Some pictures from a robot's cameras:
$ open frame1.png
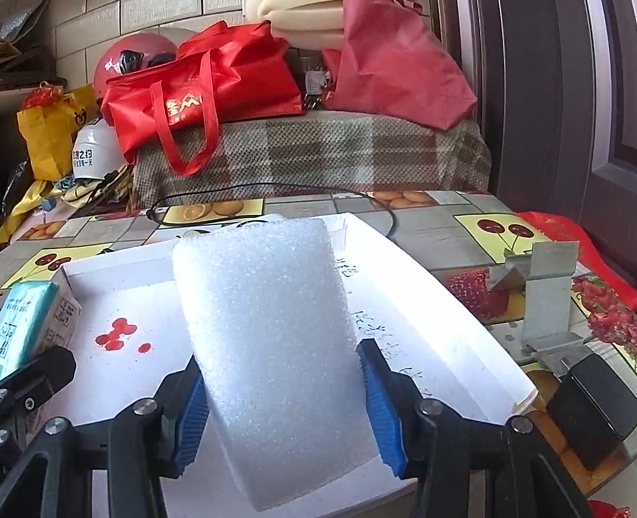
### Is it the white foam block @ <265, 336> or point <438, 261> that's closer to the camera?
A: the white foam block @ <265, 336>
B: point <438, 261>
A

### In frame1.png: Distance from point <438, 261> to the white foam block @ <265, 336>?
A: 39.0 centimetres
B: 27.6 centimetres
B

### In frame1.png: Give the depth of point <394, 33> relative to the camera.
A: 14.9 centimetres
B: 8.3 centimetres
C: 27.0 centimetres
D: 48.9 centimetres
D

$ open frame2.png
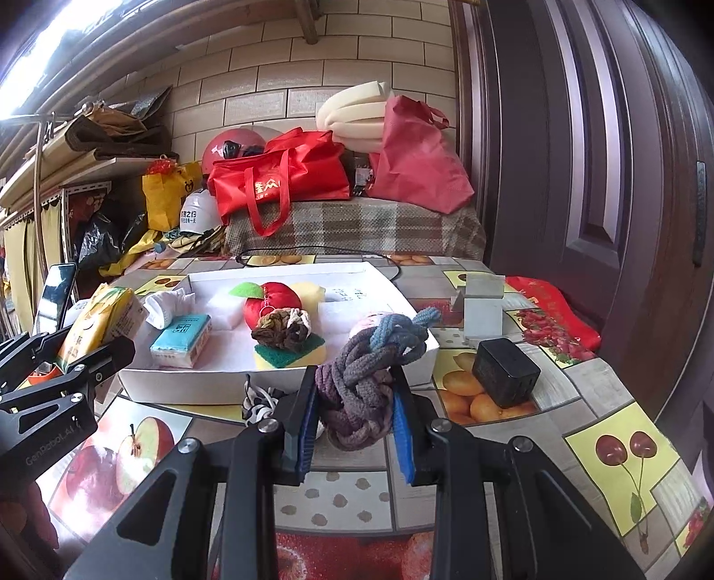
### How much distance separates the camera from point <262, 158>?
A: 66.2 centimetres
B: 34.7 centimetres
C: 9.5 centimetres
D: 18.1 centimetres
A

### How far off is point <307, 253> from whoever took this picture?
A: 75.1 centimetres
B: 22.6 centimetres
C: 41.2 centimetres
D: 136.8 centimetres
A

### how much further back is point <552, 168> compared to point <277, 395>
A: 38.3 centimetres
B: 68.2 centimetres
A

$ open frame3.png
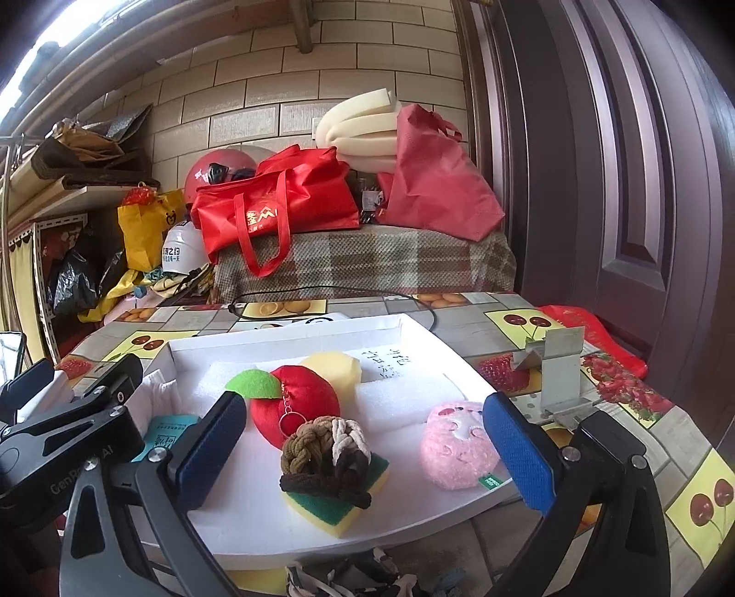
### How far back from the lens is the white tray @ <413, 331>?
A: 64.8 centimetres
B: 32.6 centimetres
B

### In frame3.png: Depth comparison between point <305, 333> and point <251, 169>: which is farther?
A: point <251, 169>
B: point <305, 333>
A

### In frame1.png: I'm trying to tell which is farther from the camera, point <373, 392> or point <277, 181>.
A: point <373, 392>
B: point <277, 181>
B

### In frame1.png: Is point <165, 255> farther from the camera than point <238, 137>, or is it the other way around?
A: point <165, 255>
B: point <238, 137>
B

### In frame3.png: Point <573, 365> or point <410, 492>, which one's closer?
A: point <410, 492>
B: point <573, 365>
A

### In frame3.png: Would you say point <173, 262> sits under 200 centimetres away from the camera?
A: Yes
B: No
A

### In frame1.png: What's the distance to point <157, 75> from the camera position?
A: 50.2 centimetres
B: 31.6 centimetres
A

